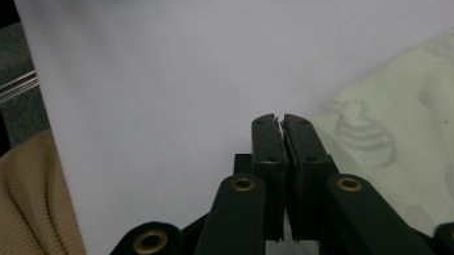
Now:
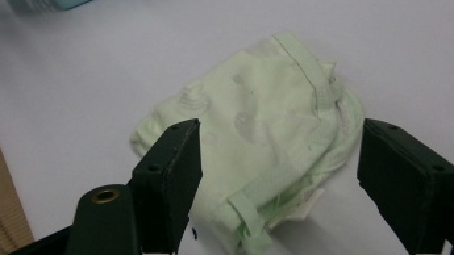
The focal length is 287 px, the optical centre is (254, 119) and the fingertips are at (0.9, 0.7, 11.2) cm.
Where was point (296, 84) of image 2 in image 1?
out of view
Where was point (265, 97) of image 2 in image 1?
out of view
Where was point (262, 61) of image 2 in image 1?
out of view
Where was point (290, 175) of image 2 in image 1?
out of view
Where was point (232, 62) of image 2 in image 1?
[409, 67]
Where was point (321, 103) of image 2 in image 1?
out of view
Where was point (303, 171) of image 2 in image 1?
out of view
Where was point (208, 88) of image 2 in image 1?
[378, 110]
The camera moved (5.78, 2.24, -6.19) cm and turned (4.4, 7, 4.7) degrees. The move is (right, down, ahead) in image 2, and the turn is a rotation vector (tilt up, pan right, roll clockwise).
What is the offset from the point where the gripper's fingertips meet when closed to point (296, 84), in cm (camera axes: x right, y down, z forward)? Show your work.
In image 1: out of view, so can't triangulate
Estimated depth ~ 18.0 cm
Right of the camera = (x - centre x) * depth / focal length = (296 - 254) * 18.0 / 287 = 2.6 cm
Down from the camera = (y - centre y) * depth / focal length = (84 - 119) * 18.0 / 287 = -2.2 cm
Offset = (right, down, depth) - fingertips = (2.6, -2.2, 18.0) - (0.9, 0.7, 11.2) = (1.7, -2.9, 6.8) cm
Between the fingers? no
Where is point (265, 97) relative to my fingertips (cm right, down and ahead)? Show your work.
In image 1: out of view, so can't triangulate
Estimated depth ~ 17.4 cm
Right of the camera = (x - centre x) * depth / focal length = (265 - 254) * 17.4 / 287 = 0.7 cm
Down from the camera = (y - centre y) * depth / focal length = (97 - 119) * 17.4 / 287 = -1.3 cm
Offset = (right, down, depth) - fingertips = (0.7, -1.3, 17.4) - (0.9, 0.7, 11.2) = (-0.2, -2.0, 6.2) cm
Between the fingers? no
